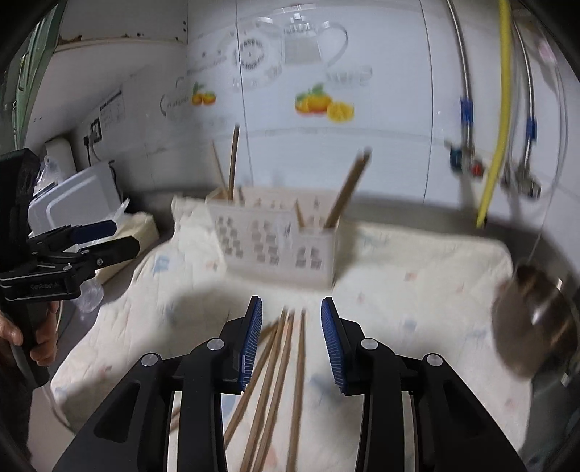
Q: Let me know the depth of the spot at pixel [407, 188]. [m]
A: 0.340 metres
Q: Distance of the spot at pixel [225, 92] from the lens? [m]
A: 0.340 metres
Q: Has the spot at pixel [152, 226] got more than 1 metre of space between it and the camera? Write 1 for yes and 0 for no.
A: 0
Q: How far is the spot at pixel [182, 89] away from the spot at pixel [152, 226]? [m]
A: 0.354 metres
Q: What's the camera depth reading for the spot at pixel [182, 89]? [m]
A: 0.353 metres
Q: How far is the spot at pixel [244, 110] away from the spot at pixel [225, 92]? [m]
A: 0.060 metres
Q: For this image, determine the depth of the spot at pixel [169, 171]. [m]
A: 0.491 metres
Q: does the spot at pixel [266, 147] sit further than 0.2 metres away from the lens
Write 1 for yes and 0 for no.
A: 1
